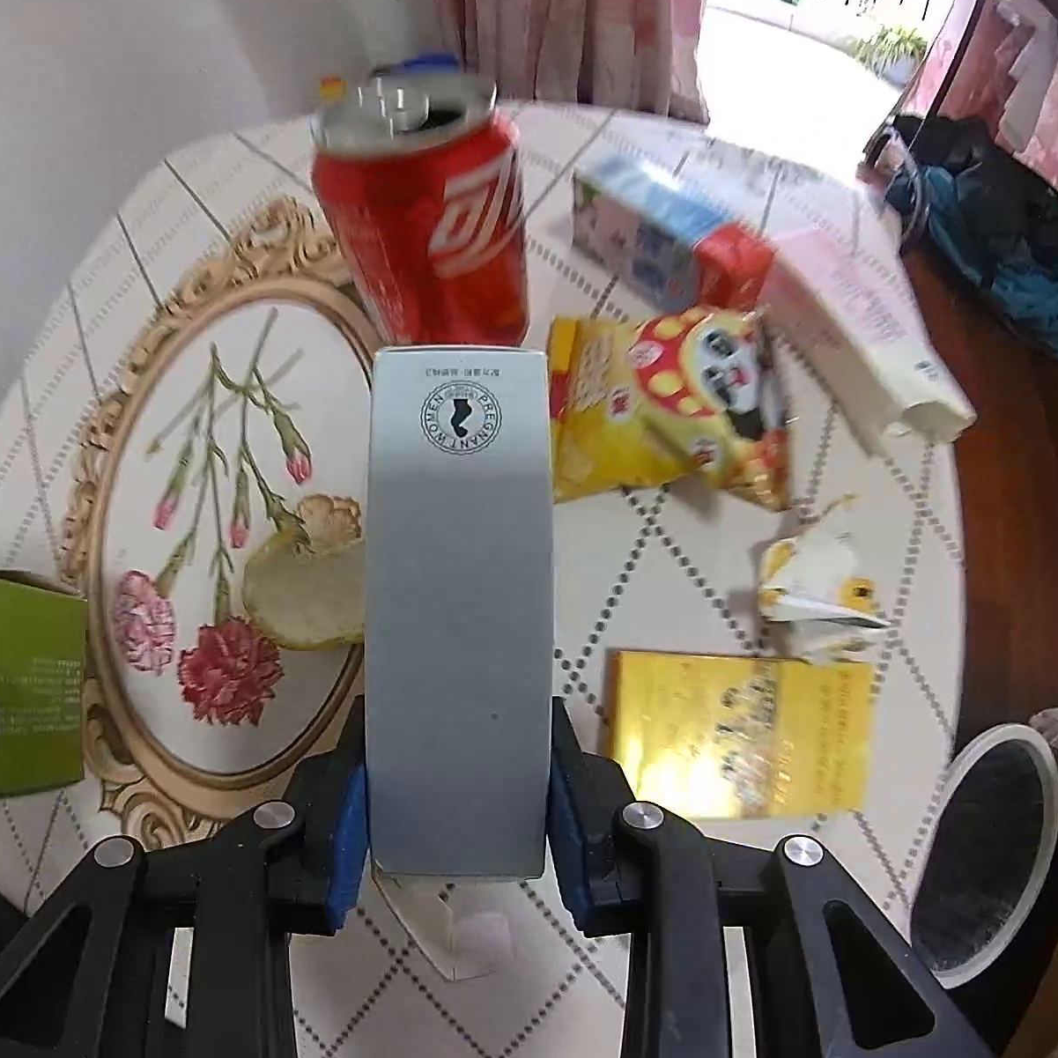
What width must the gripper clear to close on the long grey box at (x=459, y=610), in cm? 3.3 cm
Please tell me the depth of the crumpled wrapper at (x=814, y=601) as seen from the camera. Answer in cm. 17.4 cm
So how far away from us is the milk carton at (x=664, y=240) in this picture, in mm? 185 mm
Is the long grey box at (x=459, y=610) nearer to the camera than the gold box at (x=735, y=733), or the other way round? the long grey box
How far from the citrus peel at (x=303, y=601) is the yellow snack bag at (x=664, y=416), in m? 0.151 m
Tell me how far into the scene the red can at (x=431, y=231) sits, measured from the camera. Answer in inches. 5.7 in
